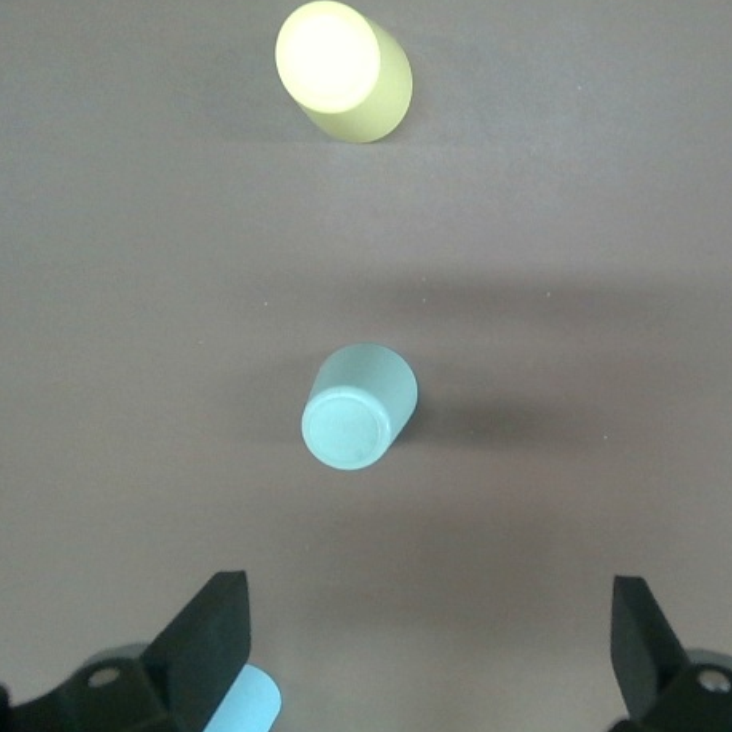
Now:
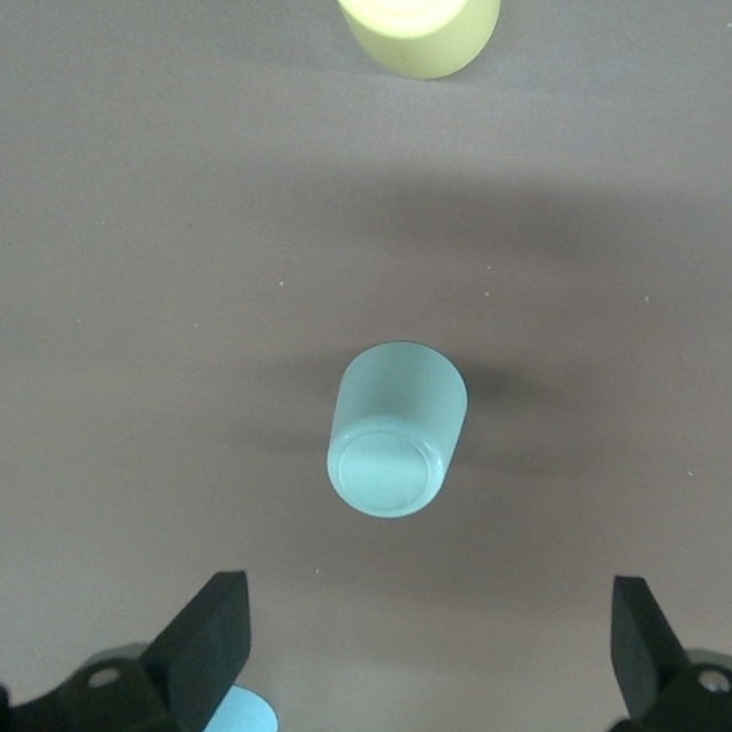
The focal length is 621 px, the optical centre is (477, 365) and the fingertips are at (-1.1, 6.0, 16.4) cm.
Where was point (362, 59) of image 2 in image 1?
[316, 132]
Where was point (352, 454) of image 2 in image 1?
[318, 416]
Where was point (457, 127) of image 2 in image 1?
[390, 175]
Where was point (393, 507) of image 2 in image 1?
[354, 460]
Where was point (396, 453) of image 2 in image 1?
[353, 415]
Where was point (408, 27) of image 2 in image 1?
[338, 105]
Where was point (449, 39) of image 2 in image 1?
[371, 111]
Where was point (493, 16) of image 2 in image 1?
[405, 92]
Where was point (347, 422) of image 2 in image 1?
[315, 394]
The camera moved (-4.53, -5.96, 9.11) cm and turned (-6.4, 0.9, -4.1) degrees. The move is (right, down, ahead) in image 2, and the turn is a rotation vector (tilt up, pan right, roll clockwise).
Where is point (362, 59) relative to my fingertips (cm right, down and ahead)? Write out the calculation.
Same point in image 1: (316, 132)
Lens distortion: small
Corrected for the turn = (316, 132) rotated by (6.4, -0.9, 4.1) degrees = (318, 36)
Parallax in x = 318 - 362 = -44 px
Pixels from centre = 318 - 477 = -159 px
Depth = (focal length * move right - pixels from centre * move ahead) / parallax = (621 * (-4.53) - (-159) * 9.11) / (-44) = (-2813.13 - (-1448.49)) / (-44) = -1364.64 / (-44) = 31.0 cm
Right of the camera = (x - centre x) * depth / focal length = (362 - 477) * 31.0 / 621 = -5.7 cm
Down from the camera = (y - centre y) * depth / focal length = (59 - 365) * 31.0 / 621 = -15.3 cm
From the fingertips = (right, down, depth) - fingertips = (-5.7, -15.3, 31.0) - (-1.1, 6.0, 16.4) = (-4.6, -21.3, 14.6) cm
Between the fingers? no
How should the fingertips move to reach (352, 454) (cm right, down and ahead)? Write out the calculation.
Same point in image 1: (318, 416)
Lens distortion: small
Corrected for the turn = (318, 416) rotated by (6.4, -0.9, 4.1) degrees = (307, 335)
Parallax in y = 335 - 454 = -119 px
Pixels from centre = 335 - 365 = -30 px
Depth = (focal length * move down - pixels from centre * move ahead) / parallax = (621 * (-5.96) - (-30) * 9.11) / (-119) = (-3701.16 - (-273.3)) / (-119) = -3427.86 / (-119) = 28.8 cm
Right of the camera = (x - centre x) * depth / focal length = (352 - 477) * 28.8 / 621 = -5.8 cm
Down from the camera = (y - centre y) * depth / focal length = (454 - 365) * 28.8 / 621 = 4.1 cm
From the fingertips = (right, down, depth) - fingertips = (-5.8, 4.1, 28.8) - (-1.1, 6.0, 16.4) = (-4.7, -1.9, 12.4) cm
Between the fingers? no
